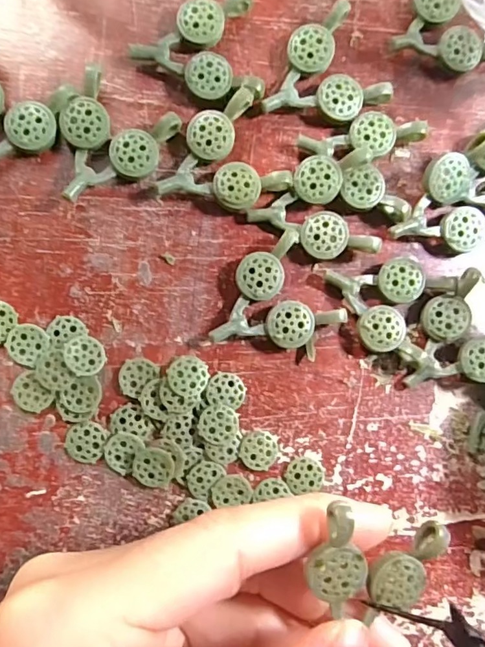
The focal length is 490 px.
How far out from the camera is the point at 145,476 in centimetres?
13.6

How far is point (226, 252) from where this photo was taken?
15.0 centimetres

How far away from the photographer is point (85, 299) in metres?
0.142

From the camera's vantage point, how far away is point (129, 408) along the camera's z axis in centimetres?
13.9

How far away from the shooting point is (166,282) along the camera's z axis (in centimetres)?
14.6

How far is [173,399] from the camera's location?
0.454 feet

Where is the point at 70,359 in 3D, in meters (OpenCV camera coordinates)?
(-0.048, 0.010, 0.134)

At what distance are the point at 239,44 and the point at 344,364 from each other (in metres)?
0.104

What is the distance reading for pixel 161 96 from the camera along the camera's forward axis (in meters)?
0.152

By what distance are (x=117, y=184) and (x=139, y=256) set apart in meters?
0.022

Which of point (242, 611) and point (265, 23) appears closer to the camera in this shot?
point (242, 611)

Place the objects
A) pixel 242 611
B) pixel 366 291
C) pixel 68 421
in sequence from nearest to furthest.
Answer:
pixel 242 611 → pixel 68 421 → pixel 366 291

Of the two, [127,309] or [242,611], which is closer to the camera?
[242,611]

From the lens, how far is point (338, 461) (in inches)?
5.82

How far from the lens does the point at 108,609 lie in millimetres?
85

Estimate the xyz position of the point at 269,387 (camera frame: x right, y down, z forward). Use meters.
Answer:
(0.008, 0.020, 0.147)

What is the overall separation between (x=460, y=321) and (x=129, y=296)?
99mm

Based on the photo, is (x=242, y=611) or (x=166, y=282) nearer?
(x=242, y=611)

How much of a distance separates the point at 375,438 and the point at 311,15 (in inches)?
5.27

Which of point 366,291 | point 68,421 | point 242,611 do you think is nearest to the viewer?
point 242,611

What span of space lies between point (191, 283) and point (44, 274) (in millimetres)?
43

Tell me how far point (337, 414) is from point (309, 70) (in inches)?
4.12

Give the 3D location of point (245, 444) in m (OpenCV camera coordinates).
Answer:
(0.001, 0.036, 0.142)
